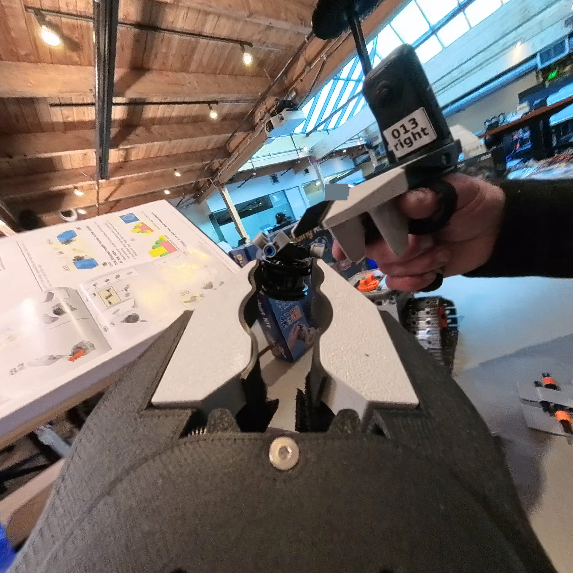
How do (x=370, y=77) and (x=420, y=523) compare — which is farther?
(x=370, y=77)

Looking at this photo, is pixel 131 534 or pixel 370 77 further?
pixel 370 77

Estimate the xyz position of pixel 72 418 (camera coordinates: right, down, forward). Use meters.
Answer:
(-1.326, 0.819, 1.490)

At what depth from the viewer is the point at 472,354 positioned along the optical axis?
0.296 metres

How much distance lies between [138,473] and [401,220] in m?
0.190

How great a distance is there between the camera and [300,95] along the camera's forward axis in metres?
4.348

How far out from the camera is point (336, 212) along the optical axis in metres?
0.143

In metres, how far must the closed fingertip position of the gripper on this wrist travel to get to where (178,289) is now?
0.249

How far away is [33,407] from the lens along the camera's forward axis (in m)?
0.216

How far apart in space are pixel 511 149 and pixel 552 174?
1375mm

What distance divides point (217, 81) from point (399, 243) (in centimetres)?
479.3

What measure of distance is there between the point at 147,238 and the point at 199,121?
551.3 centimetres

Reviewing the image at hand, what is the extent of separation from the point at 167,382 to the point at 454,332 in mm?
386

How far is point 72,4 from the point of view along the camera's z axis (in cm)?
211.2

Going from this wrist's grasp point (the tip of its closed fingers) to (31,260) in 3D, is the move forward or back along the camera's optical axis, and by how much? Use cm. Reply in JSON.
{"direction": "forward", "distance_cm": 18.6}

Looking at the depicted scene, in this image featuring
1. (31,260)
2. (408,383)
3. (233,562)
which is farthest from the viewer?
(31,260)

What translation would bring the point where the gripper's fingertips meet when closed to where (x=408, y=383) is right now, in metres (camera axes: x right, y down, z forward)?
(0.034, 0.043, -0.085)

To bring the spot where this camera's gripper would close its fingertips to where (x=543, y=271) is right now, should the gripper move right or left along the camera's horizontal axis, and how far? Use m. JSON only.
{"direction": "right", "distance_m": 0.249}

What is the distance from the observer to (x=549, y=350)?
10.23 inches

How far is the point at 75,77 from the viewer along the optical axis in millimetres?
2616

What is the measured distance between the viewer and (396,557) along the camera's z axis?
3.7 centimetres

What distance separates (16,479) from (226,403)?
2.959 meters

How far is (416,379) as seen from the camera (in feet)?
0.222

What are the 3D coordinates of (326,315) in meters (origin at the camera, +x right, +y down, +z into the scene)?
(0.016, 0.011, 0.095)

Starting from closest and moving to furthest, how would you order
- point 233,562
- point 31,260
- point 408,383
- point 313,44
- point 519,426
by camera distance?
1. point 233,562
2. point 408,383
3. point 519,426
4. point 31,260
5. point 313,44

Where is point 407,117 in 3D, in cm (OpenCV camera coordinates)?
(10.7, -15.0, 21.3)

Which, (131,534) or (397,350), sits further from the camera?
(397,350)
